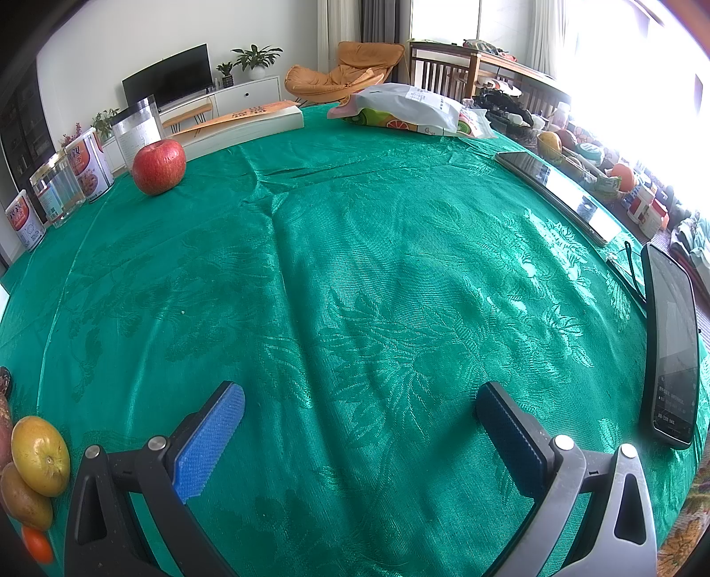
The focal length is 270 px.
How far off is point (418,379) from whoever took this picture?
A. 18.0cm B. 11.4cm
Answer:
B. 11.4cm
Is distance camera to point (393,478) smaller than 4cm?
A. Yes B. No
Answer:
B. No
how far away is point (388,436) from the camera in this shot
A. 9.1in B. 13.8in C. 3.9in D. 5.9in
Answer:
C. 3.9in
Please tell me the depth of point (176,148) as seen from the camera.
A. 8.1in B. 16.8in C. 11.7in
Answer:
A. 8.1in
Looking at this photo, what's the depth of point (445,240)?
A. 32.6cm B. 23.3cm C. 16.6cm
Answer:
C. 16.6cm
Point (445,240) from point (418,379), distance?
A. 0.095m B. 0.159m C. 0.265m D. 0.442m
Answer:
A. 0.095m
